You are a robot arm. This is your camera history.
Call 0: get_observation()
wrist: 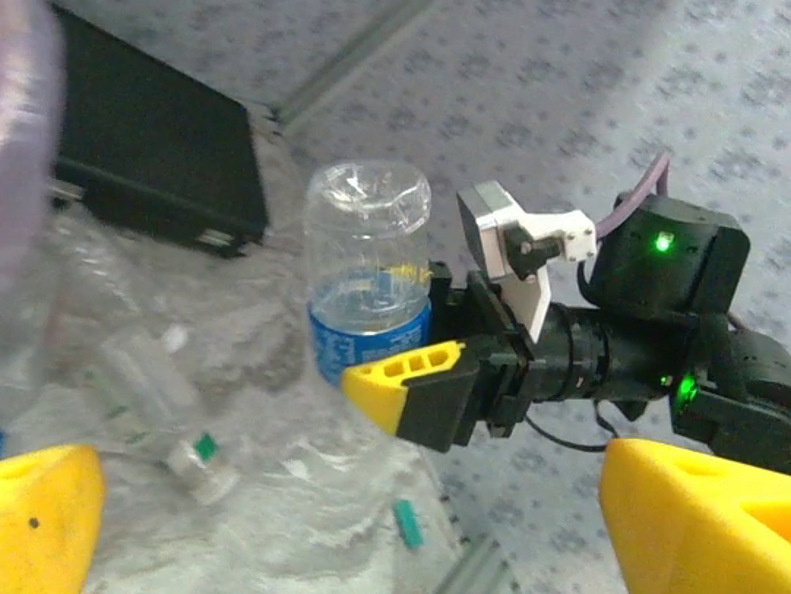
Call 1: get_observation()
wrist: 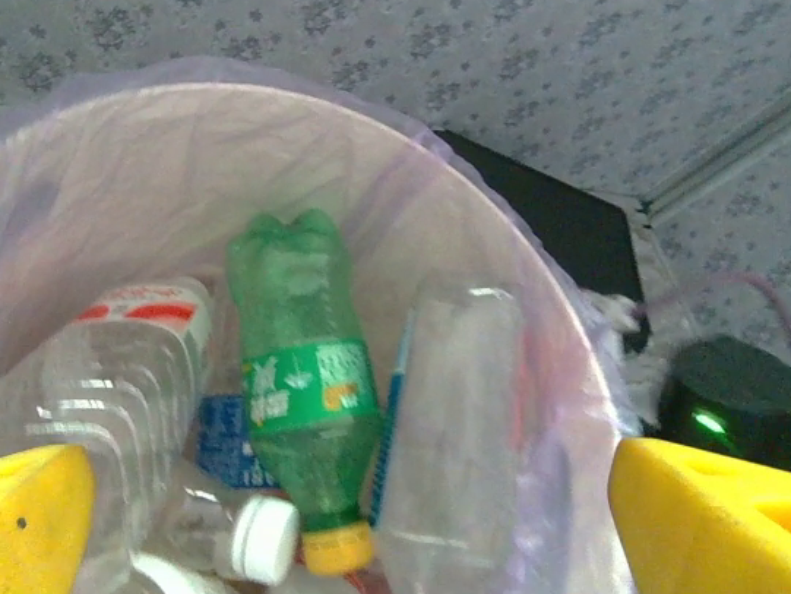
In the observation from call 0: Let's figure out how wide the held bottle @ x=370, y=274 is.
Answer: Looks like 6.4 centimeters.
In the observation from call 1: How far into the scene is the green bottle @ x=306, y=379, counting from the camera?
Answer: 24.4 centimeters, roughly.
